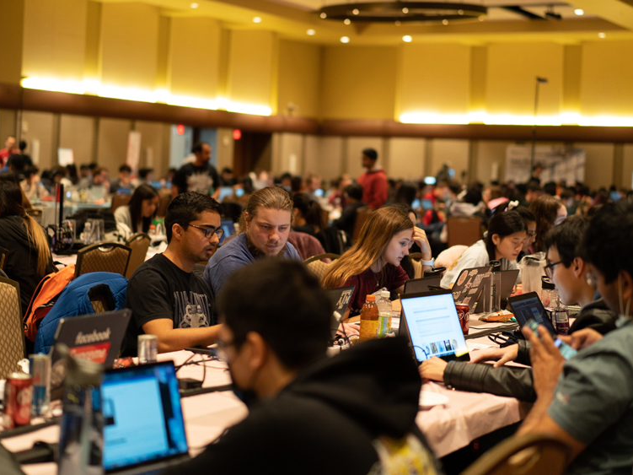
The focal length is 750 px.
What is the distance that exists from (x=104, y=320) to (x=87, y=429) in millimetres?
786

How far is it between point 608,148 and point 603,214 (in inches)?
666

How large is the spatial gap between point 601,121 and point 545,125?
1274 millimetres

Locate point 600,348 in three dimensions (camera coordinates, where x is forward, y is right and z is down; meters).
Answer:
(1.97, 0.74, 0.29)

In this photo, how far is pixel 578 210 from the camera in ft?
36.5

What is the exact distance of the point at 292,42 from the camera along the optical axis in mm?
18887

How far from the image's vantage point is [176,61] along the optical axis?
16338 millimetres

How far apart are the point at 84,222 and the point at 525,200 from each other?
6.59 meters

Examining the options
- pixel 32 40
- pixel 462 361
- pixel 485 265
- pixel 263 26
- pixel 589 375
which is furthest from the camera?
pixel 263 26

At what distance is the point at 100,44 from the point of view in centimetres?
1498

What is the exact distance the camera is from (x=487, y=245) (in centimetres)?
497

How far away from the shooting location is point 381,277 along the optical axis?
446 cm

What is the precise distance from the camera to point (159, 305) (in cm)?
317

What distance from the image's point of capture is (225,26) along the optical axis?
17.2 metres

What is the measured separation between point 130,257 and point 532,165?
13.9m

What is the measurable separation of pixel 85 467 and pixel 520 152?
17707 mm

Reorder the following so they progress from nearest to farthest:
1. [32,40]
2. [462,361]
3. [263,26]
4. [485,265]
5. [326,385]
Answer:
1. [326,385]
2. [462,361]
3. [485,265]
4. [32,40]
5. [263,26]

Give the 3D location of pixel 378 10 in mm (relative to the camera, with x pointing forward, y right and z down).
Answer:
(14408, 1179, -4346)

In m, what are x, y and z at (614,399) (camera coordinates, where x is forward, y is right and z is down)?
(1.92, 0.76, 0.41)

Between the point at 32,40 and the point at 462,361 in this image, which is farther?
the point at 32,40

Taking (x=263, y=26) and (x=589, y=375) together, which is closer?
(x=589, y=375)

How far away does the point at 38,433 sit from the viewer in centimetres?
209

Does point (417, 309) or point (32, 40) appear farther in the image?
point (32, 40)
